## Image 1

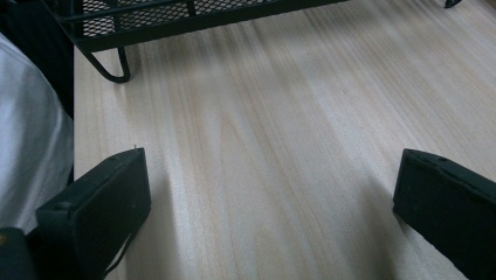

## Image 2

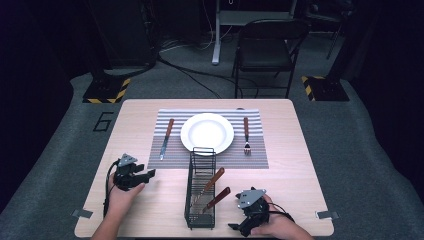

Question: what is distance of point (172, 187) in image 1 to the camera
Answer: roughly 131 mm

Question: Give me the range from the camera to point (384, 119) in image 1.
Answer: roughly 146 mm

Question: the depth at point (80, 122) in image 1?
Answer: roughly 150 mm

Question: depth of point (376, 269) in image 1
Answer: roughly 111 mm

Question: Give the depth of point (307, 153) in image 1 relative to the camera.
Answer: roughly 138 mm

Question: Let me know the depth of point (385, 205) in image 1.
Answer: roughly 123 mm

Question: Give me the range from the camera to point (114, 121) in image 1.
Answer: roughly 150 mm

